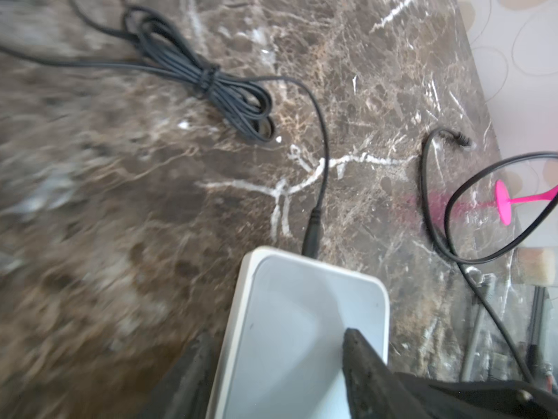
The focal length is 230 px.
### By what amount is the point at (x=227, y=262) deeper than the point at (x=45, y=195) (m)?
0.034 m.

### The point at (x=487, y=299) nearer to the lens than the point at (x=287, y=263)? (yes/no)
No.

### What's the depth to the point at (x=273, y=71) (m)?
0.146 m.

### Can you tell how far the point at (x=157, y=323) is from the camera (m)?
0.094 m.

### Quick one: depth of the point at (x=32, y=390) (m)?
0.072 m.

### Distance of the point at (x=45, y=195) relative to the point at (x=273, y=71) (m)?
0.127 m.

